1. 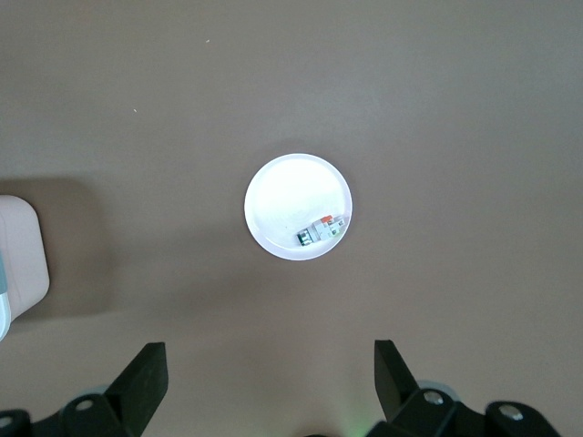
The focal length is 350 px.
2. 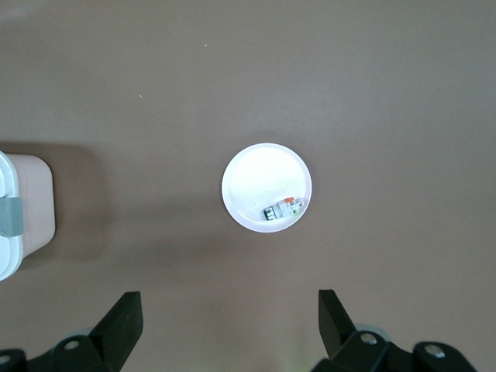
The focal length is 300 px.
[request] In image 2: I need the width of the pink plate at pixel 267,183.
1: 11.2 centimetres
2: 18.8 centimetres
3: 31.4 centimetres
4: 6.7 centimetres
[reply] 2
